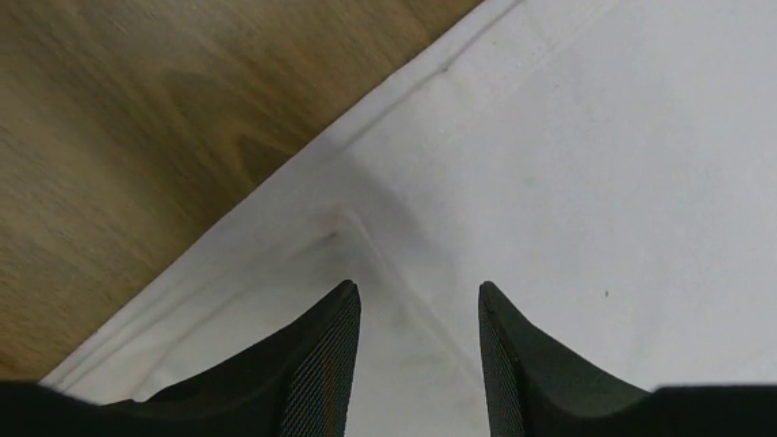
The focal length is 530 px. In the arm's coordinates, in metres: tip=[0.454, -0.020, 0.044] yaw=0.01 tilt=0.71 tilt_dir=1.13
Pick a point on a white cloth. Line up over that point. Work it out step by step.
White cloth: at (629, 144)
Where the gripper would land: (389, 267)
Gap right in the image ≈ 0.089 m
Gap up in the image ≈ 0.037 m
Image right, in the arm's axes = (cos(yaw), sin(yaw)) = (cos(0.01), sin(0.01)) = (1.000, 0.010)
Image up, in the arm's axes = (-sin(yaw), cos(yaw)) = (-0.010, 1.000)
Move = gap right · image right + gap up · image up = 0.089 · (1.000, 0.010) + 0.037 · (-0.010, 1.000) = (0.089, 0.038) m
New position = tip + move = (0.454, -0.020) + (0.089, 0.038) = (0.543, 0.018) m
Length of the move = √(0.089² + 0.038²) = 0.097 m
Lined up before the move (within 0.02 m)? 0.097 ≥ 0.02, so no
